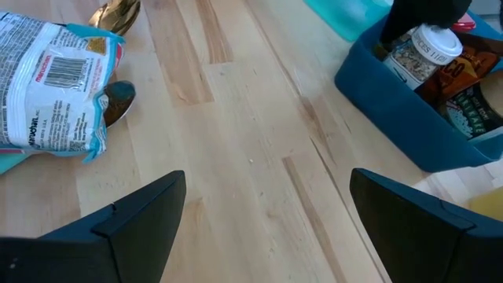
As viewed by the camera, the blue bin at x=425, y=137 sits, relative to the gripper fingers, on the right.
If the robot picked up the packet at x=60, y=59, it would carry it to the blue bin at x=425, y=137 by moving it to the right in the frame.
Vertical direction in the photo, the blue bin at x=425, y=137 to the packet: up.
